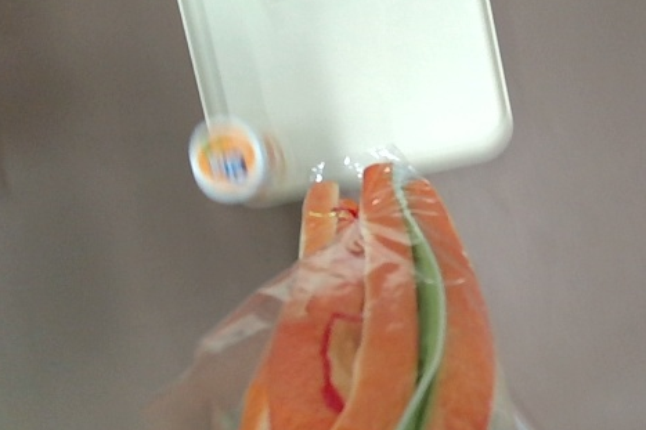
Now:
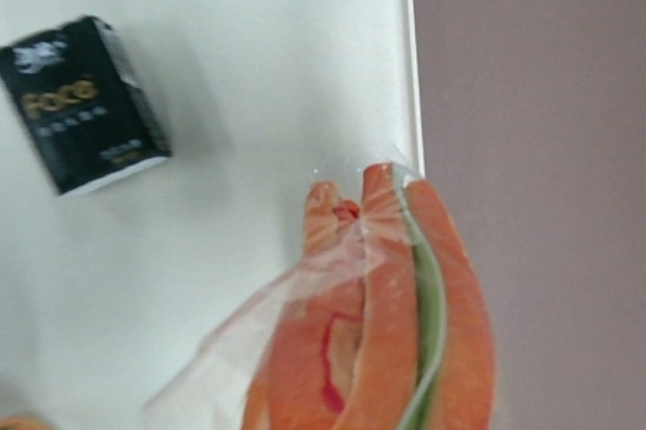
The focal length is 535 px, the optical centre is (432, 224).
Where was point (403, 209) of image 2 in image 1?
moved
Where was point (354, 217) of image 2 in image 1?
moved
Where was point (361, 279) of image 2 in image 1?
moved
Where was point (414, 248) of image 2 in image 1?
moved
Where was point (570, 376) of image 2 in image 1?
[595, 81]
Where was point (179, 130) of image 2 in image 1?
out of view
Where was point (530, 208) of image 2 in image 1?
out of view
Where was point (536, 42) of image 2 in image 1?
out of view
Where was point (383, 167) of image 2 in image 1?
moved
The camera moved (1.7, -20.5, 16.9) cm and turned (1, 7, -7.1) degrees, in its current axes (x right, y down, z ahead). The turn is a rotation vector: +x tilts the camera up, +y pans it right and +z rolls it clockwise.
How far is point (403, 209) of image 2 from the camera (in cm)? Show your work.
Same point in image 1: it moved, so can't triangulate
Depth: about 13.2 cm
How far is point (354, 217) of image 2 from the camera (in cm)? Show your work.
Same point in image 1: it moved, so can't triangulate
Depth: about 13.5 cm
